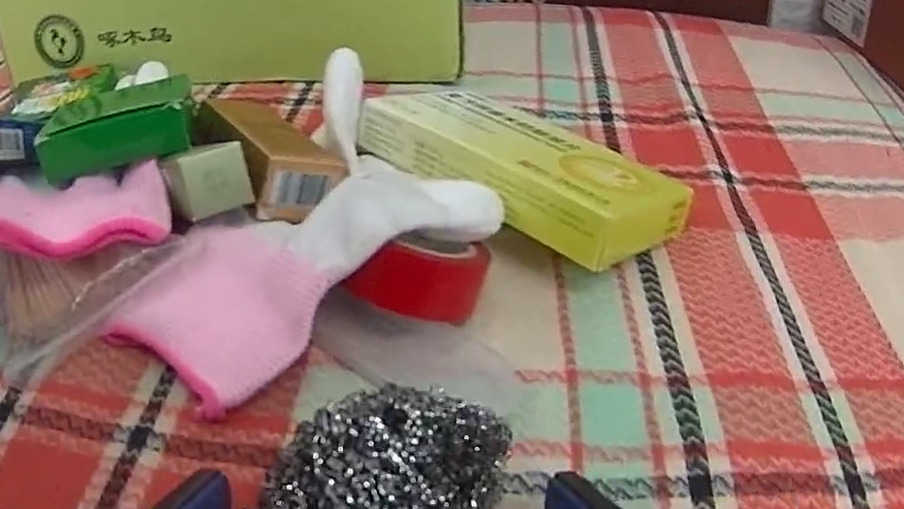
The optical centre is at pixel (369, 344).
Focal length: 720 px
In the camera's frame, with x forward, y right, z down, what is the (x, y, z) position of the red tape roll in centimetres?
20.7, 1.1, -0.9
